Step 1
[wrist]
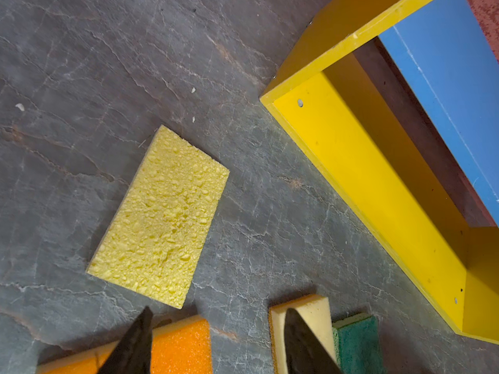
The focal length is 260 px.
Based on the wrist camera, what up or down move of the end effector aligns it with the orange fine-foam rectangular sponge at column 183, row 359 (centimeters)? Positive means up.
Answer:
-11.5
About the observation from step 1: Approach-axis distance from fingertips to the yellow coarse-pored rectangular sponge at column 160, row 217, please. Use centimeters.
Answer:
11.1
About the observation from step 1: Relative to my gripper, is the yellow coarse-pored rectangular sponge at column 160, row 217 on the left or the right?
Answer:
left
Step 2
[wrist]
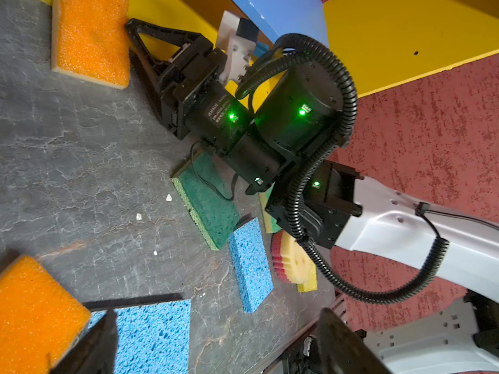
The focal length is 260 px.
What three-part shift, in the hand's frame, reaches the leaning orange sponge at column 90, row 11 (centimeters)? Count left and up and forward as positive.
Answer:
(12.0, 10.6, 23.1)
